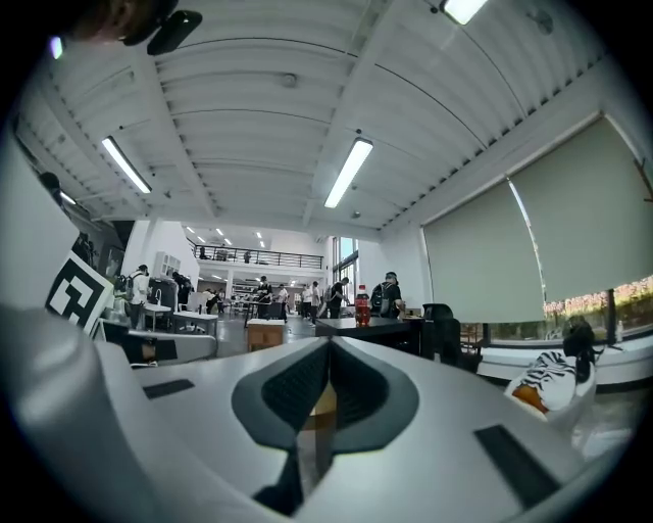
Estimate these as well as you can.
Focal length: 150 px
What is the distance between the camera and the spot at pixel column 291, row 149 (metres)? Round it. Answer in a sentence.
Seen from the camera, the spot at pixel column 291, row 149 lies at a depth of 1.6 meters.

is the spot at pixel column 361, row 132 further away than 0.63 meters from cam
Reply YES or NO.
YES.

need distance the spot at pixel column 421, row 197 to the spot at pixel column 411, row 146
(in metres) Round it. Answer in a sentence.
Between the spot at pixel column 421, row 197 and the spot at pixel column 411, row 146, the distance is 1.2 meters.

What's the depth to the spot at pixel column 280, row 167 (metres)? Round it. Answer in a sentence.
From where the picture was taken, the spot at pixel column 280, row 167 is about 1.9 meters away.

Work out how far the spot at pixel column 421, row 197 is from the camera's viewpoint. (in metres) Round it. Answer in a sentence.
The camera sees the spot at pixel column 421, row 197 at a depth of 2.4 meters.

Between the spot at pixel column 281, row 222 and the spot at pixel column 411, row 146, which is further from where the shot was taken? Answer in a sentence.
Between the spot at pixel column 411, row 146 and the spot at pixel column 281, row 222, the greater distance from the camera belongs to the spot at pixel column 281, row 222.

